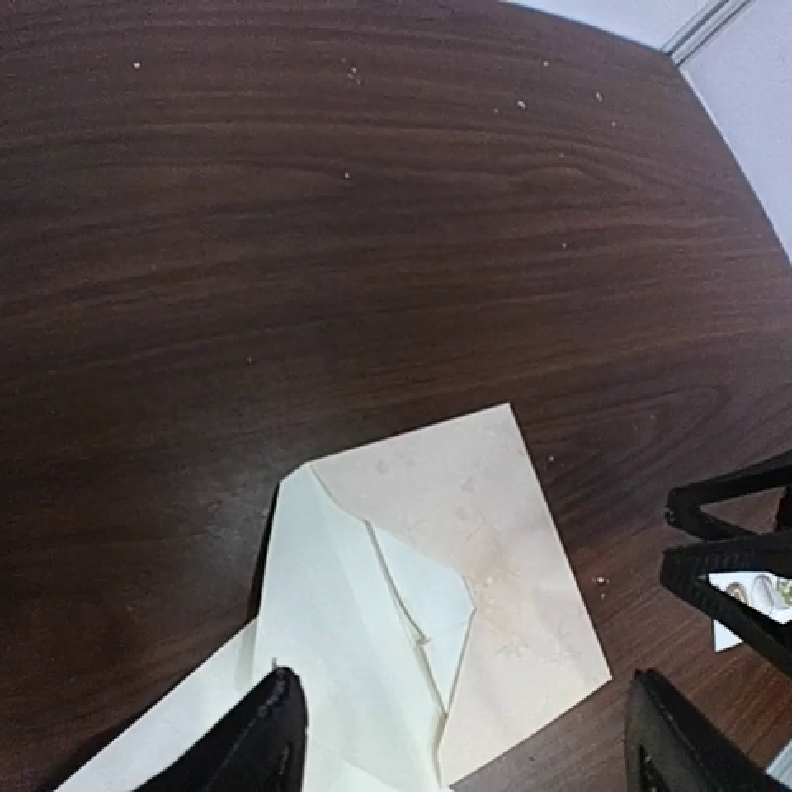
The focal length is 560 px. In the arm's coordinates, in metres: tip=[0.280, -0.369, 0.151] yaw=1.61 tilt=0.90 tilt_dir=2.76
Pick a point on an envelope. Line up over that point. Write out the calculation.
Envelope: at (421, 606)
Spot straight below the gripper: (312, 650)
Error right in the picture ≈ 0.049 m
Error up in the picture ≈ 0.021 m
Picture right, in the arm's axes = (cos(yaw), sin(yaw)) = (cos(1.61), sin(1.61)) = (-0.039, 0.999)
Picture up, in the arm's axes = (-sin(yaw), cos(yaw)) = (-0.999, -0.039)
Move = error right × picture right + error up × picture up = 0.049 × (-0.039, 0.999) + 0.021 × (-0.999, -0.039) = (-0.023, 0.048) m
New position = tip + move = (0.280, -0.369) + (-0.023, 0.048) = (0.257, -0.321) m
Length of the move = √((-0.023)² + 0.048²) = 0.053 m
Lined up before moving (within 0.02 m)? 0.053 ≥ 0.02, so no
